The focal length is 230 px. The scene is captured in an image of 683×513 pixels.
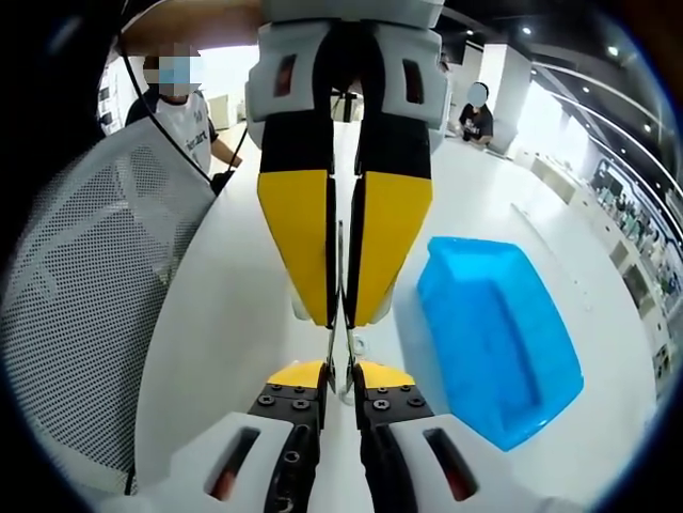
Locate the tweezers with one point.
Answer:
(332, 373)

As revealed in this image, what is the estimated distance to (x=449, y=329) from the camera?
0.143 m

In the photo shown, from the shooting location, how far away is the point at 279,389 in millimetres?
74

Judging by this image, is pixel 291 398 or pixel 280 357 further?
pixel 280 357

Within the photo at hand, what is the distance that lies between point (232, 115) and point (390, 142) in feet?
14.683

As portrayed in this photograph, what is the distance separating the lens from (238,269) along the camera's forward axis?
19.7 centimetres

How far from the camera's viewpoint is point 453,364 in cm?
13.2

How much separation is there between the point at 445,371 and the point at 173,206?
1.072 ft

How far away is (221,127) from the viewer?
306.3cm

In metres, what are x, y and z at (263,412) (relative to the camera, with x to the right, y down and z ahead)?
(-0.027, 0.050, 0.059)

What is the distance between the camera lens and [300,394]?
0.073 metres

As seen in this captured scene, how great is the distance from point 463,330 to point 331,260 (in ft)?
0.371

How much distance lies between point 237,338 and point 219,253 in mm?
99

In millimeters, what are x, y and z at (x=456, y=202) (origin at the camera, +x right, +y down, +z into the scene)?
(191, -99, 341)

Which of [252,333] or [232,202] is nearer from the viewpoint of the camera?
[252,333]

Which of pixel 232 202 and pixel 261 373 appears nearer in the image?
pixel 261 373

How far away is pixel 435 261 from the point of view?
0.550 ft

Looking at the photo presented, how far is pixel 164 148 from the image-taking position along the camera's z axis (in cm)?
18.7
